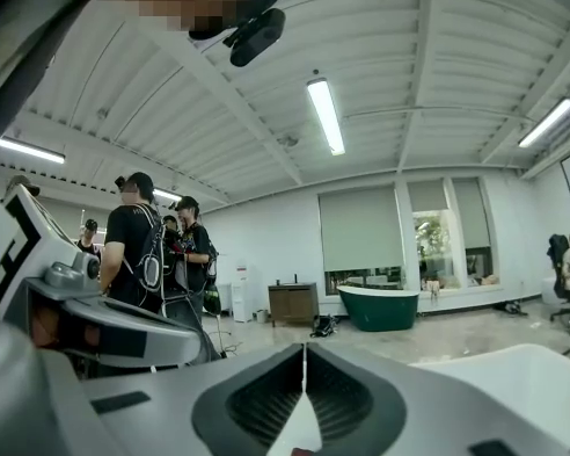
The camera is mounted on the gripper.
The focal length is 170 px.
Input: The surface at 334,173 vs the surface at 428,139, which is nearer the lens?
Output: It's the surface at 428,139.
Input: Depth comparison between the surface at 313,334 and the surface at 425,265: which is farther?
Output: The surface at 425,265.
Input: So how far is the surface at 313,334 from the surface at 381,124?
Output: That's roughly 3.18 m.
